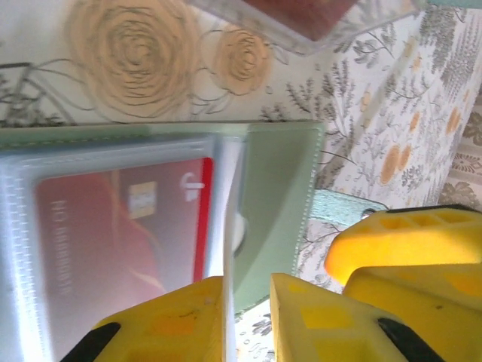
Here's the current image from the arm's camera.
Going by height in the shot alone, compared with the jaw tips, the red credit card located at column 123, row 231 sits higher.
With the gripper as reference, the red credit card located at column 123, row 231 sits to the left.
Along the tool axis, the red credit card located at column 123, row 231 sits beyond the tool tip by 6 millimeters.
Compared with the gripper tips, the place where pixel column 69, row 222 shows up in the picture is higher.
